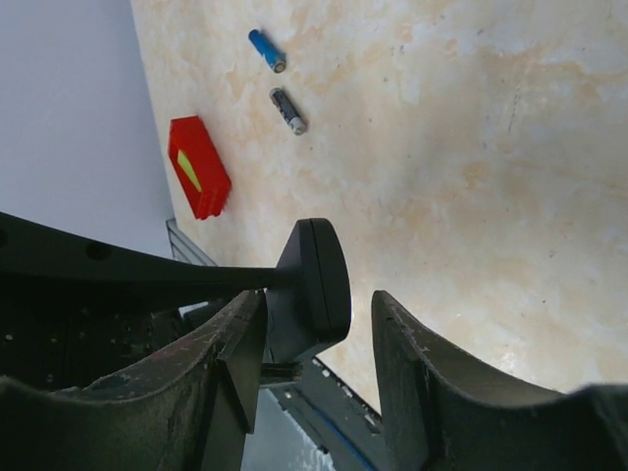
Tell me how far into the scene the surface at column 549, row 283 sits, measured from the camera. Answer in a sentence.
Relative to the camera, the surface at column 549, row 283 sits at a depth of 18.0cm.
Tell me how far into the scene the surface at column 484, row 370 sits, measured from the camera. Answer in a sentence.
Relative to the camera, the surface at column 484, row 370 sits at a depth of 7.9cm.
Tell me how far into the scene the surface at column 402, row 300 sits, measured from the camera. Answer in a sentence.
Relative to the camera, the surface at column 402, row 300 sits at a depth of 26.9cm.
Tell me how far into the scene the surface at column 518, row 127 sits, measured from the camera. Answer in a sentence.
Relative to the camera, the surface at column 518, row 127 sits at a depth of 17.2cm.
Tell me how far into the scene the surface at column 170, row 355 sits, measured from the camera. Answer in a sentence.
Relative to the camera, the surface at column 170, row 355 sits at a depth of 8.7cm.
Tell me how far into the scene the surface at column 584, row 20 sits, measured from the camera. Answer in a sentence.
Relative to the camera, the surface at column 584, row 20 sits at a depth of 14.2cm.
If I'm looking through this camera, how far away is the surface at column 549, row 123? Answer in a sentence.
From the lens, the surface at column 549, row 123 is about 16.1cm away.
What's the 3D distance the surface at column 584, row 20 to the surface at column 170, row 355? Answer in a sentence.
Between the surface at column 584, row 20 and the surface at column 170, row 355, the distance is 16.6cm.
